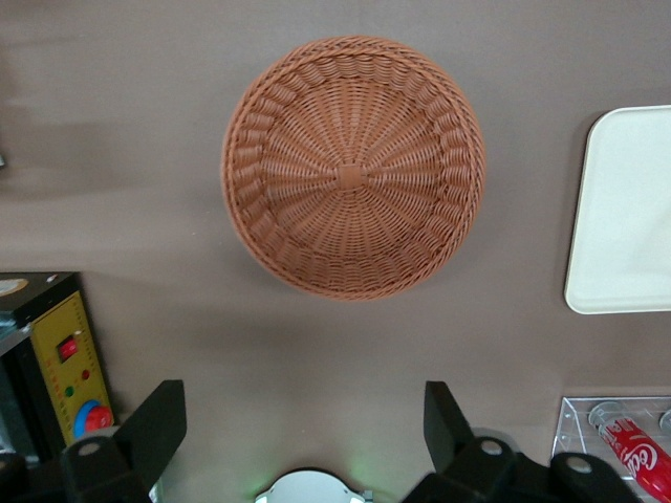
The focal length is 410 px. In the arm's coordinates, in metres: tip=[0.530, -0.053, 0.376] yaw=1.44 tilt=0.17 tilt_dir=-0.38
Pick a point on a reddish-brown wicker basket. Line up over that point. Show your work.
Reddish-brown wicker basket: at (352, 157)
Where the gripper would land: (338, 204)
Offset right in the image ≈ 0.019 m
Offset up in the image ≈ 0.058 m
Image right, in the arm's axes = (cos(yaw), sin(yaw)) = (cos(1.44), sin(1.44)) = (0.130, 0.991)
Image up, in the arm's axes = (-sin(yaw), cos(yaw)) = (-0.991, 0.130)
Move = offset right × image right + offset up × image up = 0.019 × (0.130, 0.991) + 0.058 × (-0.991, 0.130) = (-0.055, 0.026) m
New position = tip + move = (0.530, -0.053) + (-0.055, 0.026) = (0.475, -0.027) m
Distance to move = √((-0.055)² + 0.026²) = 0.061 m
Lined up before the move (within 0.02 m)? 0.061 ≥ 0.02, so no
